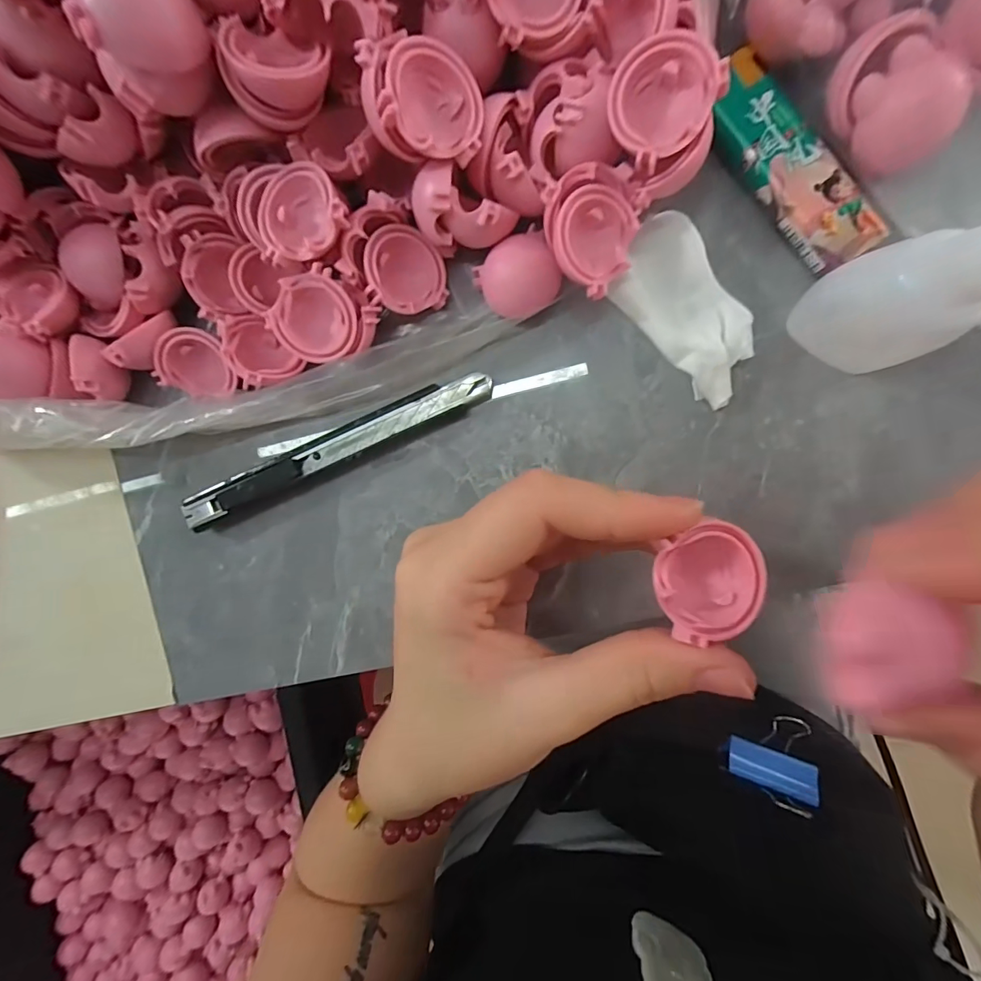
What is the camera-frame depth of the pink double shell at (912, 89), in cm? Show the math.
Edges: (906, 9), (906, 170)
True size parallel to the image plane ≈ 4.8 cm
Size in pixels = 170 − 9 = 161 px
Focal length ≈ 450 px
Distance = focal length × true size ÷ size in pixels = 450 × 4.8 ÷ 161 = 13.4 cm
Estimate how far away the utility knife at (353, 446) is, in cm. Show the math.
Edges: (184, 518), (489, 376)
True size parallel to the image plane ≈ 13.4 cm
Size in pixels = √((489 − 184)² + (518 − 376)²) = 336 px
Distance = focal length × true size ÷ size in pixels = 450 × 13.4 ÷ 336 = 17.9 cm
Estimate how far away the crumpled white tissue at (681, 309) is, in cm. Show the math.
Edges: (638, 230), (749, 359)
True size parallel to the image plane ≈ 6.0 cm
Size in pixels = √((749 − 638)² + (359 − 230)²) = 170 px
Distance = focal length × true size ÷ size in pixels = 450 × 6.0 ÷ 170 = 15.9 cm
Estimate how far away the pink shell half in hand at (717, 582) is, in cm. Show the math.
Edges: (709, 519), (709, 646)
True size parallel to the image plane ≈ 3.4 cm
Size in pixels = 646 − 519 = 127 px
Distance = focal length × true size ÷ size in pixels = 450 × 3.4 ÷ 127 = 12.0 cm
